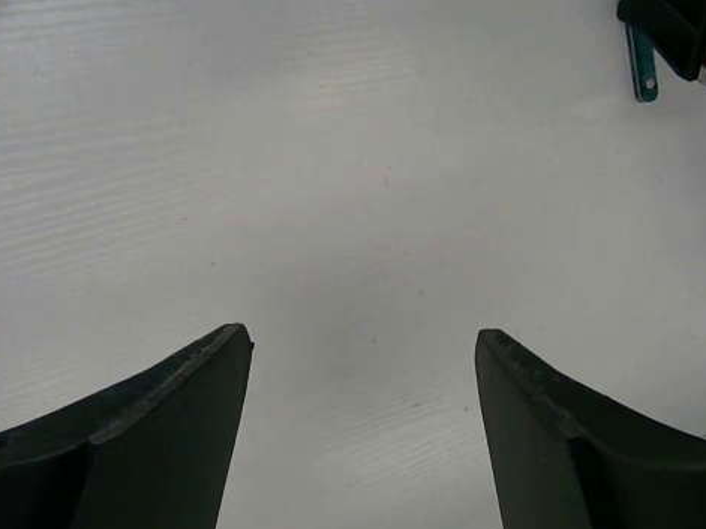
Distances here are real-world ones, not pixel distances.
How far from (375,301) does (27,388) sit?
178 mm

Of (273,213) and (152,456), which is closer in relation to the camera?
(152,456)

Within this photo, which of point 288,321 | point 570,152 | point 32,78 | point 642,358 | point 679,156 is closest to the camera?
point 32,78

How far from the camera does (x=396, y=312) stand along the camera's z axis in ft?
1.104

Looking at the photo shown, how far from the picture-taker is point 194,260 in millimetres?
294

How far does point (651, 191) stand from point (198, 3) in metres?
0.295

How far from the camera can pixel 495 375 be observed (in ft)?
0.419

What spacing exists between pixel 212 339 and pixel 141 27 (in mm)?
187

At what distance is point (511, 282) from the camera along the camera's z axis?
1.169 feet

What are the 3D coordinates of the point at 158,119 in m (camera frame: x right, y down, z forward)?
(-0.089, -0.066, 0.273)

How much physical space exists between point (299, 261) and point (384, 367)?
84 mm

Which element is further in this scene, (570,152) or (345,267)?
(570,152)

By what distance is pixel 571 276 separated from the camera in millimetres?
370

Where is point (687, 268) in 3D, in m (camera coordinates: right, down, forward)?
(0.238, 0.003, 0.401)

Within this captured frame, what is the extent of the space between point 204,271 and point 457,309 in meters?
0.148

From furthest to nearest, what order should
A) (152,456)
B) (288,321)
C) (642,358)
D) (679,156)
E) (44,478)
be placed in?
(642,358), (679,156), (288,321), (152,456), (44,478)

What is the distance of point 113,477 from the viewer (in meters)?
0.079

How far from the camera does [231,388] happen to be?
0.450 feet

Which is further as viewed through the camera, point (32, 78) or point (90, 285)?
point (90, 285)

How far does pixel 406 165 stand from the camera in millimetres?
317

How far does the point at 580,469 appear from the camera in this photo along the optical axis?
0.237 ft

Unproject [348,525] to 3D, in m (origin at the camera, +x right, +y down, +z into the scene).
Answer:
(-0.003, 0.162, 0.361)

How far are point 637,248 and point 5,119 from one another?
1.198 feet
